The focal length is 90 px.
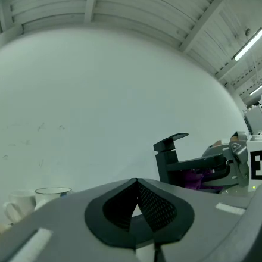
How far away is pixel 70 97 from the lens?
0.260 metres

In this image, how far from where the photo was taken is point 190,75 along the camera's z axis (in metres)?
0.675

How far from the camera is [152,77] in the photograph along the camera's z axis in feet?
1.445

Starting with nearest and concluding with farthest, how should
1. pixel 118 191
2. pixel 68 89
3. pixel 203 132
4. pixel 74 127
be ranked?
pixel 118 191 < pixel 74 127 < pixel 68 89 < pixel 203 132

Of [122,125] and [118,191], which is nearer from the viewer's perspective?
[118,191]

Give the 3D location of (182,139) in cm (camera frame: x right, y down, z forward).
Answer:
(20.6, 3.1, 32.6)

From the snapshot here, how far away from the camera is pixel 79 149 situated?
212 mm

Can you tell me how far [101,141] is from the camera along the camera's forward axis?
237 mm

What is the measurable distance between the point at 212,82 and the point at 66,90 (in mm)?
1806

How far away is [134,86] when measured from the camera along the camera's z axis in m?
0.363

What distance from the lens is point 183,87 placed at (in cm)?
51.1

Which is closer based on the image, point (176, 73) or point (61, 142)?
point (61, 142)

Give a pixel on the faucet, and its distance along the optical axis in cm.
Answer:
(168,158), 19.3 cm

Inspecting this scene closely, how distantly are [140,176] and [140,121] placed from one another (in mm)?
173

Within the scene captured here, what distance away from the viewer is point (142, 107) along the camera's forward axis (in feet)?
1.074

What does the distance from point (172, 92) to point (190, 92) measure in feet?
0.668

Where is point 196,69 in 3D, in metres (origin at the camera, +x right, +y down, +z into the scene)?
(0.886, -0.871, 0.925)

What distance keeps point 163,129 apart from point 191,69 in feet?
3.352

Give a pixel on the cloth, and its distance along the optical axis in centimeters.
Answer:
[199, 179], 16.2 centimeters
